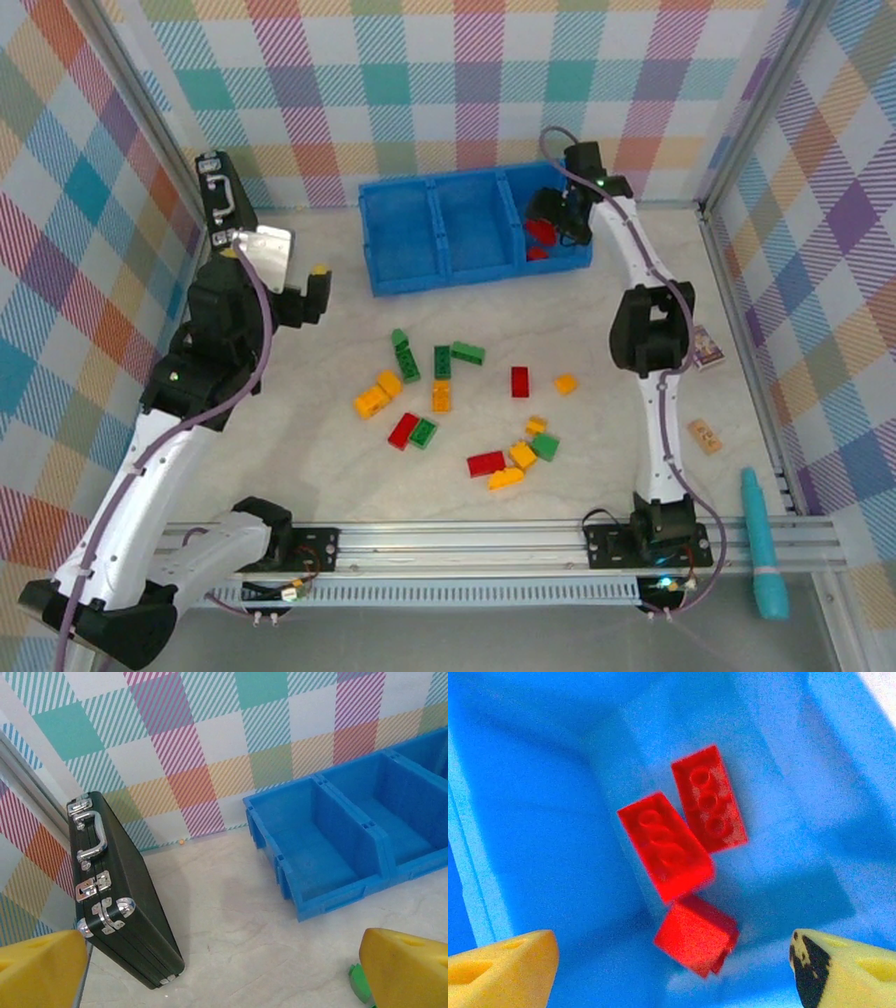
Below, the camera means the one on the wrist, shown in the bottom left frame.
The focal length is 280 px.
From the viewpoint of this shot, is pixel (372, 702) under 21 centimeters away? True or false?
False
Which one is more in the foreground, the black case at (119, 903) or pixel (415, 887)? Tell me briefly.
Should be the black case at (119, 903).
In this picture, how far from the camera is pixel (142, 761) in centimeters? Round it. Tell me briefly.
About 54 centimeters from the camera.
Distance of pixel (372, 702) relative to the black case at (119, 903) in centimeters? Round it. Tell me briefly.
About 56 centimeters.
